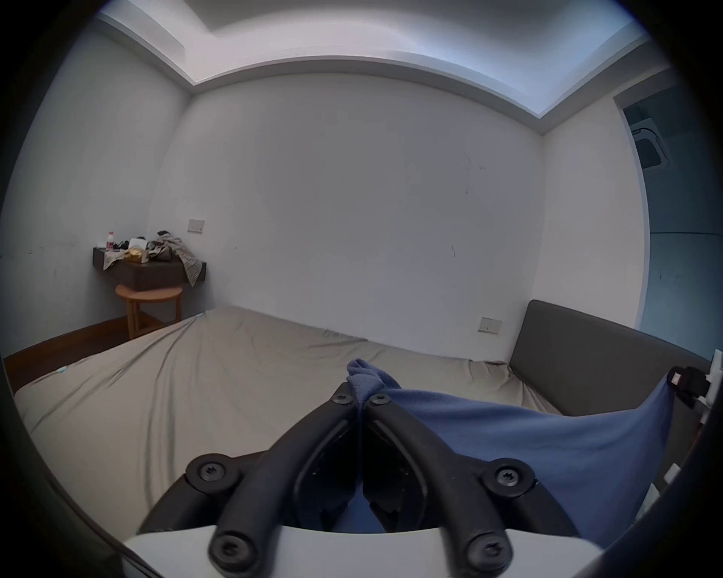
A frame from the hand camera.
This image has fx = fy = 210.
Prompt: Need the farther of the spot at (305, 144) and the spot at (250, 437) from the camera.
Response: The spot at (305, 144).

Prompt: Need the farther of the spot at (491, 393) and the spot at (389, 349) from the camera.
Response: The spot at (389, 349).

Prompt: Can you tell how far the spot at (525, 304) is from the camera? Don't use digits.
Response: One hundred twenty centimetres.

Prompt: How far is it from the spot at (305, 144) over to the spot at (336, 308)? Don't use digits.
Response: One hundred eight centimetres.

Prompt: The spot at (336, 308) is how far from the camera? Don't use digits.
Response: One hundred twenty-seven centimetres.

Prompt: Say whether the spot at (400, 335) is located less than 100 centimetres from the camera that shot this.
Response: No.

Prompt: Can you measure the spot at (250, 437) to the spot at (400, 335)? Don't use digits.
Response: One hundred one centimetres.

Prompt: Give me the direct distance from the spot at (525, 304) to the spot at (491, 393). Don't use digits.
Response: Seventy-two centimetres.

